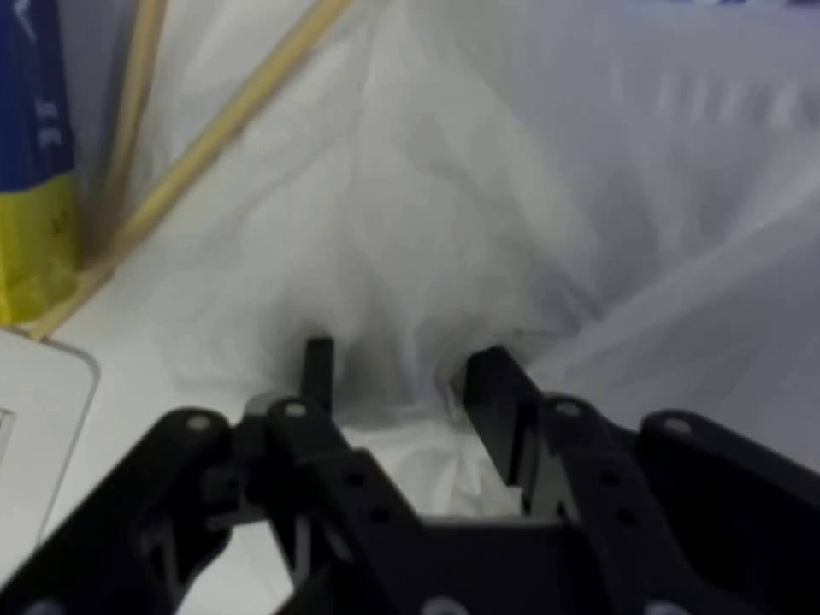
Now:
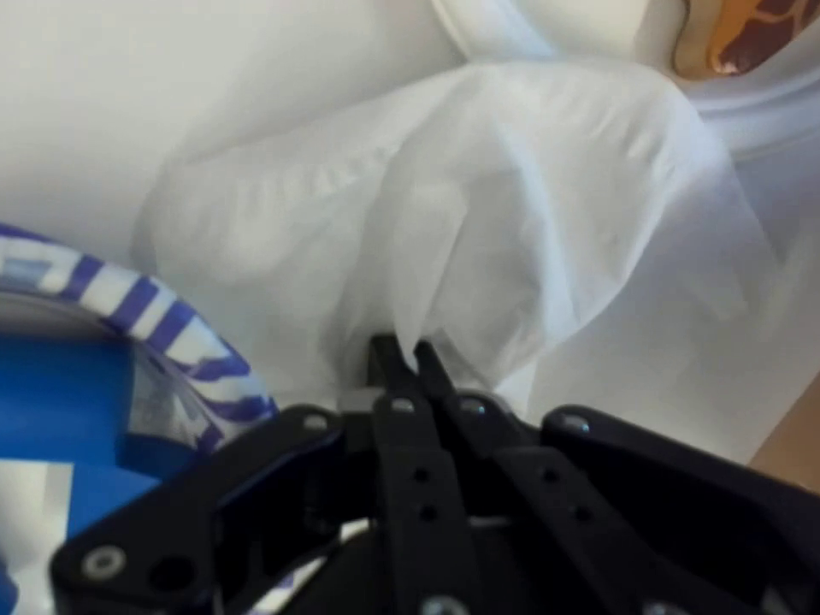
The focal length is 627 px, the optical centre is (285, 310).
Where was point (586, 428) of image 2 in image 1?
on the gripper
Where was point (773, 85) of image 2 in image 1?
out of view
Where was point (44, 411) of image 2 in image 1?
out of view
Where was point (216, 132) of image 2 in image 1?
out of view
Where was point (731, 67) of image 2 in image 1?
out of view
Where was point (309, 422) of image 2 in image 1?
on the gripper
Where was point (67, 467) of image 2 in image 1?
out of view
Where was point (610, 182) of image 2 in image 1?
out of view
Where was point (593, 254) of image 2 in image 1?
out of view
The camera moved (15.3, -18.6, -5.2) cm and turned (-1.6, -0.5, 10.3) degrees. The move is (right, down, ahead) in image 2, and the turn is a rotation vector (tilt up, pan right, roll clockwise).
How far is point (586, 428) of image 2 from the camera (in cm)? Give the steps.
In image 1: it moves with the camera, so can't triangulate
Depth: about 11.7 cm
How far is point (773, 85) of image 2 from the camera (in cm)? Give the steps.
In image 1: out of view, so can't triangulate
Depth: about 15.5 cm
